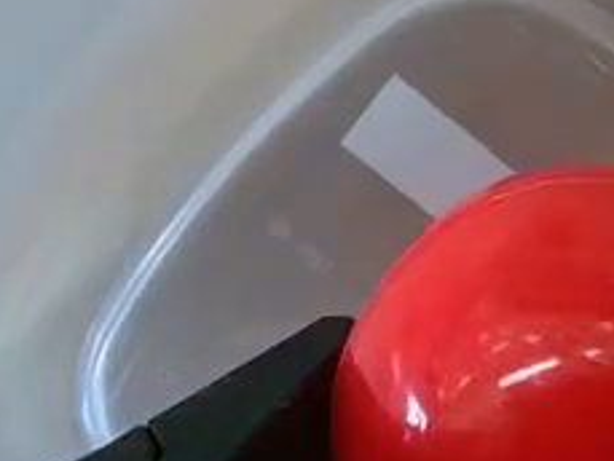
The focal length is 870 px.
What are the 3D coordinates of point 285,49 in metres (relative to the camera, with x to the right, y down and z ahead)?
(-0.002, -0.026, 0.128)

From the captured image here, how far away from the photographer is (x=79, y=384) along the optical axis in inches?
5.81

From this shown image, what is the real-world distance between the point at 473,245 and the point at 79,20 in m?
0.074

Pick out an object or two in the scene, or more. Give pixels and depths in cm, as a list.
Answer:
- glossy red ball [585,424]: 7.1 cm

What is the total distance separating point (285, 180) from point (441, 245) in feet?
0.177

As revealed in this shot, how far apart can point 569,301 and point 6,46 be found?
9.0cm

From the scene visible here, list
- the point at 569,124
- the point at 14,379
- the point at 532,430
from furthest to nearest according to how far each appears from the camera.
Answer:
the point at 14,379 → the point at 569,124 → the point at 532,430

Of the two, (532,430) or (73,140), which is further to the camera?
(73,140)

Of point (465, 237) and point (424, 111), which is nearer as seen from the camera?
point (465, 237)

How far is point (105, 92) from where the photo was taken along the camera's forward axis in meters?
0.135

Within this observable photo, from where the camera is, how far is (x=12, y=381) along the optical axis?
15.0 cm

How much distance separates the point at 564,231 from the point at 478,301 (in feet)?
0.034

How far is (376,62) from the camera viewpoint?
0.415 ft

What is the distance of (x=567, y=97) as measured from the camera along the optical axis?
122mm

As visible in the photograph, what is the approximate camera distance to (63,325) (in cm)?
14.6

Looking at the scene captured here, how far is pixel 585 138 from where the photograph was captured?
0.123 metres

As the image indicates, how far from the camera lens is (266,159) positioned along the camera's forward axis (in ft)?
0.438

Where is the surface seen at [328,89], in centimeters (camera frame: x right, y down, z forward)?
(0.4, -2.0, 12.9)
